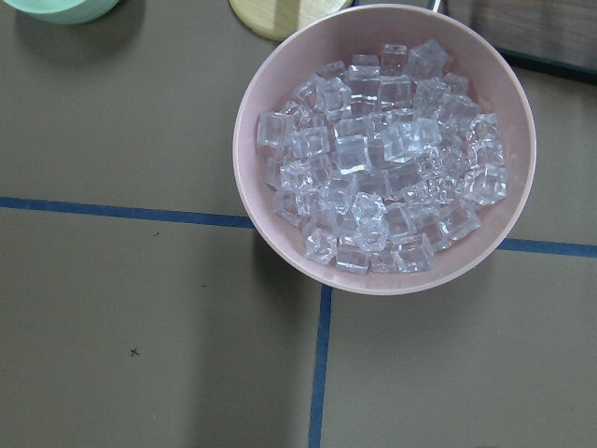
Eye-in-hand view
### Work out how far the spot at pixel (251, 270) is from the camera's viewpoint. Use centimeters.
38.7 cm.

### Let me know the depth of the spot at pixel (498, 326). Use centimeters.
36.5 cm.

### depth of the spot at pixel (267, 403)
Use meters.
0.372 m.

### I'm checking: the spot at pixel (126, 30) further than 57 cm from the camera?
No.

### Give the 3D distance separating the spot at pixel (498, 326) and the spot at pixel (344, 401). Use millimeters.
145 mm.

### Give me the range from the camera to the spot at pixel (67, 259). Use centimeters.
40.1 cm.

